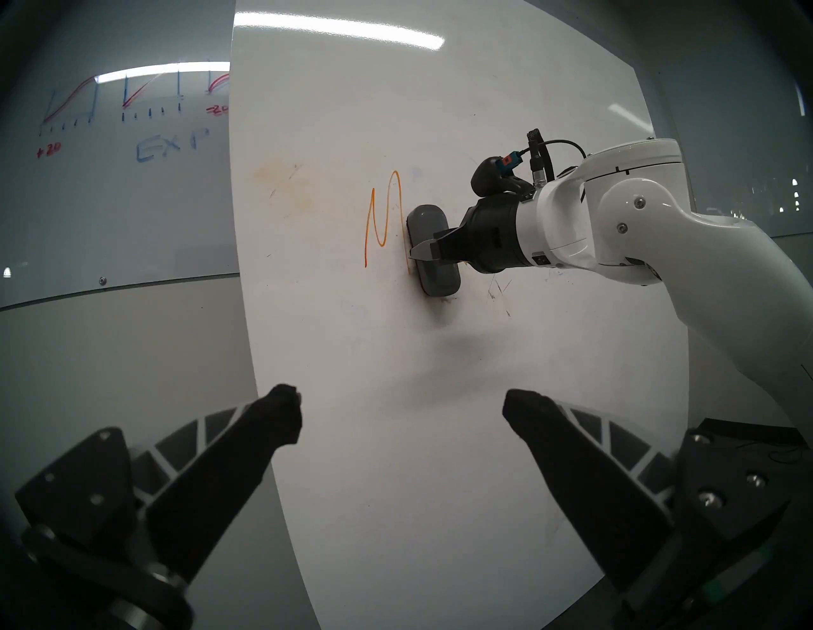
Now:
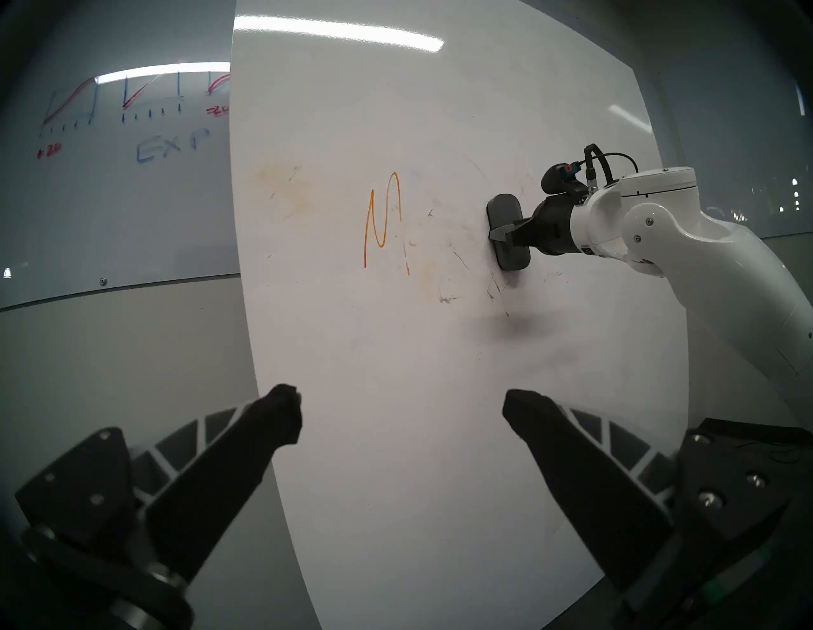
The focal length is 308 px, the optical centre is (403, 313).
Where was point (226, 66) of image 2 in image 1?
[226, 66]
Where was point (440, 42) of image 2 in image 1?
[441, 40]
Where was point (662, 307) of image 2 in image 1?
[663, 307]
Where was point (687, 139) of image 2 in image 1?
[687, 140]
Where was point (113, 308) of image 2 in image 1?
[112, 307]
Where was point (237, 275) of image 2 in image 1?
[236, 274]
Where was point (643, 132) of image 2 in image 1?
[644, 131]
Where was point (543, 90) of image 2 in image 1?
[544, 90]
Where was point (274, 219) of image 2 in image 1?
[274, 218]
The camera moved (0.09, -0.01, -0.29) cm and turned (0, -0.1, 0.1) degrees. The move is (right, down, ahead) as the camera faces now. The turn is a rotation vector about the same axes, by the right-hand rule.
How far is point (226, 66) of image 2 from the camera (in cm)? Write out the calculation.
In image 1: (226, 66)
Lens distortion: too large to triangulate
Estimated depth ≈ 56.3 cm
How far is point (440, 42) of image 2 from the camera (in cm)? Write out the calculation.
In image 1: (441, 40)
Lens distortion: too large to triangulate
Estimated depth ≈ 46.8 cm
